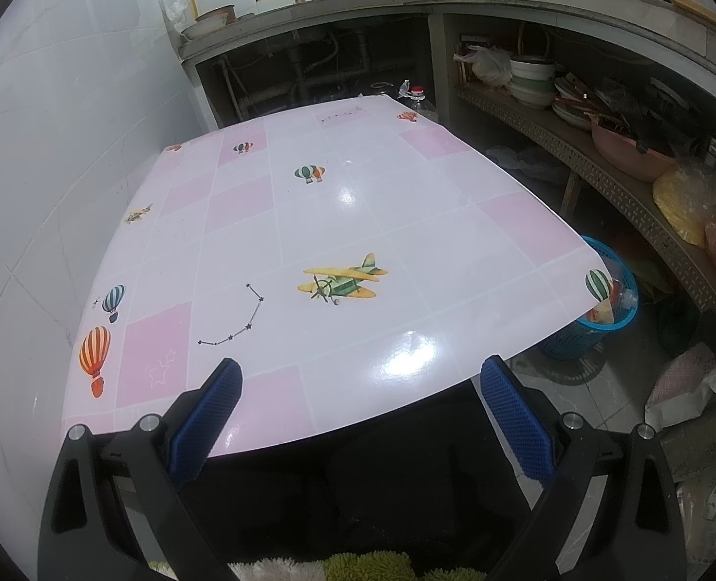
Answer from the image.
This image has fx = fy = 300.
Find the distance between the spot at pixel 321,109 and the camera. Approximately 0.524 metres.
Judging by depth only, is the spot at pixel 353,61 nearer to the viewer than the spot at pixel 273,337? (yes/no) no
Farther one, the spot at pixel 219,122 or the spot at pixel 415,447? The farther one is the spot at pixel 219,122.
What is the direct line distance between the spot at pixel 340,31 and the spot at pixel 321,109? 0.947 metres or so.
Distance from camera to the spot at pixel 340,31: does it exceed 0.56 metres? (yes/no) yes
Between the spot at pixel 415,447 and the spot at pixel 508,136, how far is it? That's roughly 1.384 metres.
